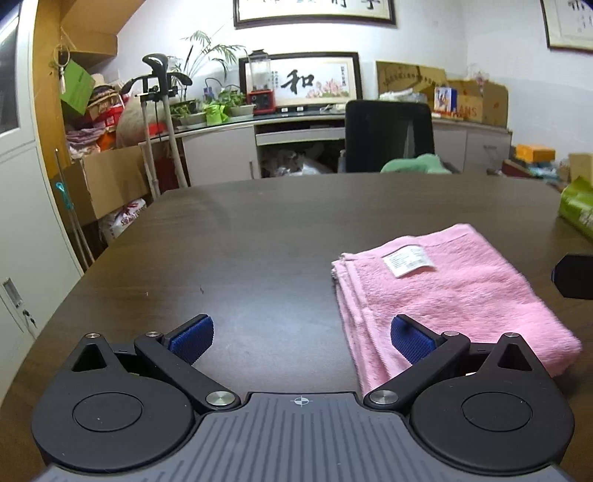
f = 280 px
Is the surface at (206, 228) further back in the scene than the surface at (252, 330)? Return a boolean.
True
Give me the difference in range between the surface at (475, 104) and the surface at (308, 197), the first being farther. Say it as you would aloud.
Ninety-five centimetres
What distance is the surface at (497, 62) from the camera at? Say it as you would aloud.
One hundred twenty-three centimetres
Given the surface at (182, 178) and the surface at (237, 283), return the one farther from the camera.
The surface at (182, 178)
